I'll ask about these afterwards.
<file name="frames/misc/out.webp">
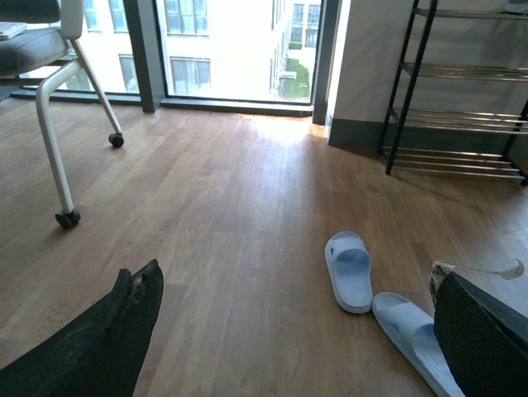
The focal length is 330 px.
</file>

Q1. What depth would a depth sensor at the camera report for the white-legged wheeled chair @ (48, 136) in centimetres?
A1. Approximately 81.8 cm.

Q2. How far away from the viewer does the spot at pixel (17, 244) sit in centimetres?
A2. Approximately 84.3 cm.

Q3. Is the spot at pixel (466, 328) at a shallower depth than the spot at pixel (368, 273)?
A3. Yes.

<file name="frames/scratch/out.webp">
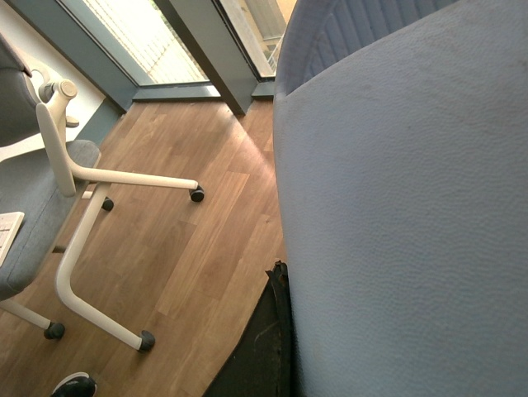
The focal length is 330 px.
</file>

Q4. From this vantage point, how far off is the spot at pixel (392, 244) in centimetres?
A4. Approximately 6.6 cm.

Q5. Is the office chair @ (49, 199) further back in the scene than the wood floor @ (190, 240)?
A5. No.

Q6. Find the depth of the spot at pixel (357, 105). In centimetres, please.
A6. Approximately 7.1 cm.

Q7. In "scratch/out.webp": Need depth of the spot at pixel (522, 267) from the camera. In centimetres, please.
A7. Approximately 7.1 cm.

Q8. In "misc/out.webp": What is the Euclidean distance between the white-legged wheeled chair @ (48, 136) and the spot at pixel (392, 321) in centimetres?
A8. Approximately 90.2 cm.

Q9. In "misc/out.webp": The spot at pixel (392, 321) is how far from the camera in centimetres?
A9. Approximately 63.0 cm.

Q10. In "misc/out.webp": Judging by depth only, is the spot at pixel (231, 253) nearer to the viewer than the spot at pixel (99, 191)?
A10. Yes.

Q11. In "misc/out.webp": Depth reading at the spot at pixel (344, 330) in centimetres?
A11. Approximately 65.5 cm.

